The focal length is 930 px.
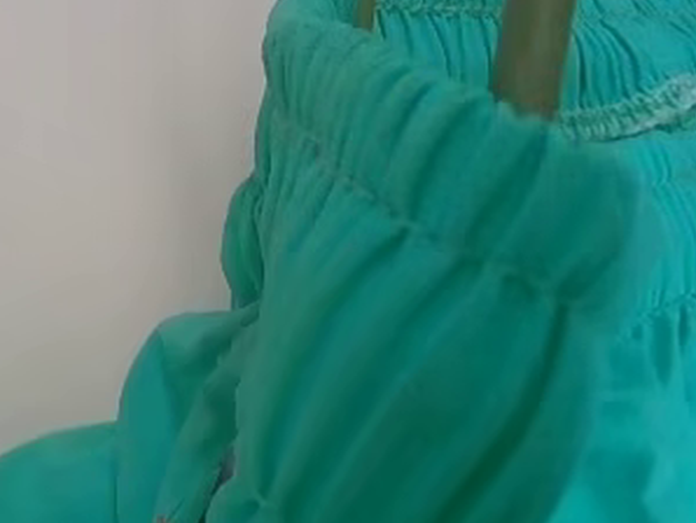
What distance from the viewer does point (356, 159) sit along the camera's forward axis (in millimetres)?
67

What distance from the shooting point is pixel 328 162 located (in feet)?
0.234

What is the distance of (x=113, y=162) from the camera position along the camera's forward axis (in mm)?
247

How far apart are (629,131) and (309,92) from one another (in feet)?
0.249

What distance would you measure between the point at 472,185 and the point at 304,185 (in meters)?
0.018

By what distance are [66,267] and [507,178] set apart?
0.605ft

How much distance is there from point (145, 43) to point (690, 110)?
7.01 inches

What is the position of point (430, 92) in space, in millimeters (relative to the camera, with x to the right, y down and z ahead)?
(5, -11, 63)

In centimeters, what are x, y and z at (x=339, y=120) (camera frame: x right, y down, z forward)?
(-0.1, -1.0, 7.1)

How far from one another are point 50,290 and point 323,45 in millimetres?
158

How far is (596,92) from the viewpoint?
14.1cm

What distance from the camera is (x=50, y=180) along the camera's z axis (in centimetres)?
24.4

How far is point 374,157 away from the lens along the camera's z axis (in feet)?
0.216

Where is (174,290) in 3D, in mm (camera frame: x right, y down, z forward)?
(-41, 7, 217)

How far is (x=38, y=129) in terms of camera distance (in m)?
0.257

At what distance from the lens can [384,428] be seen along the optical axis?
0.059 m

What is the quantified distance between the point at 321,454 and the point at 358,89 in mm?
27

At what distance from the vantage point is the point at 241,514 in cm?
6.3
